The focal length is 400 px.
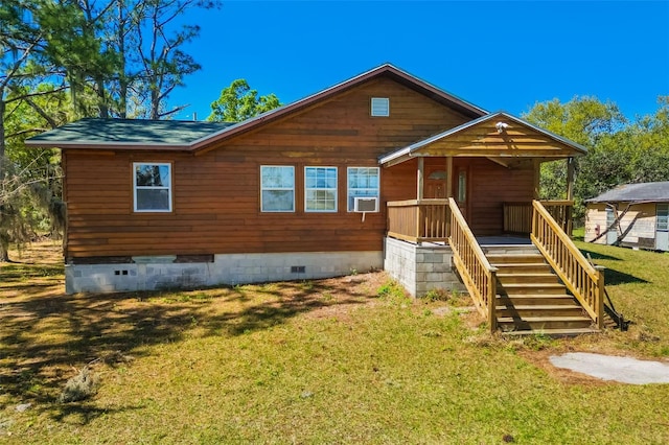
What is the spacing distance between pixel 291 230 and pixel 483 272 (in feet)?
17.6

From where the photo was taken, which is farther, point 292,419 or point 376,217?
point 376,217

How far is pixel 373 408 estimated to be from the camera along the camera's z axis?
4293 mm

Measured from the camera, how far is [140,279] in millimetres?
10211

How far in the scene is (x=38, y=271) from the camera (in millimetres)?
13352

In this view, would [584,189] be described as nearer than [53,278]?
No

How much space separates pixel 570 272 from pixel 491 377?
356 centimetres

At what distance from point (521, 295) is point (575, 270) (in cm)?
106

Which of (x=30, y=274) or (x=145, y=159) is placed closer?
(x=145, y=159)

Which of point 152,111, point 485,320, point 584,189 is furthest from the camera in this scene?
point 584,189

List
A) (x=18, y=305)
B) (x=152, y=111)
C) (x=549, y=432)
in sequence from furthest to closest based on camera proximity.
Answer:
(x=152, y=111) > (x=18, y=305) > (x=549, y=432)

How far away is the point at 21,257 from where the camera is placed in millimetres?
15977

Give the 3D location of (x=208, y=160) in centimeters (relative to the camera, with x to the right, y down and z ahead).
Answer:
(-325, -161, 1037)

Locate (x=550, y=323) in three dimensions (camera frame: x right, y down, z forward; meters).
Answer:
(3.60, 1.68, 6.70)

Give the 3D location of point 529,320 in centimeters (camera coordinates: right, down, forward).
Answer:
(327, 164, 673)

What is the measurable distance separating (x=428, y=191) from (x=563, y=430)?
790cm

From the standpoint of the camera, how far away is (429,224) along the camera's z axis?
28.5 feet

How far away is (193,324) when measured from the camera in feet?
24.4

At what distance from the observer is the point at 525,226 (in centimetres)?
1045

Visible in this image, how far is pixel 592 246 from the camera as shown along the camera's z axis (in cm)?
1964

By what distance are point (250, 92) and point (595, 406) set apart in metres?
33.0

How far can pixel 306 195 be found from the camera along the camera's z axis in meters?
10.9

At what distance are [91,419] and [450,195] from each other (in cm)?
729
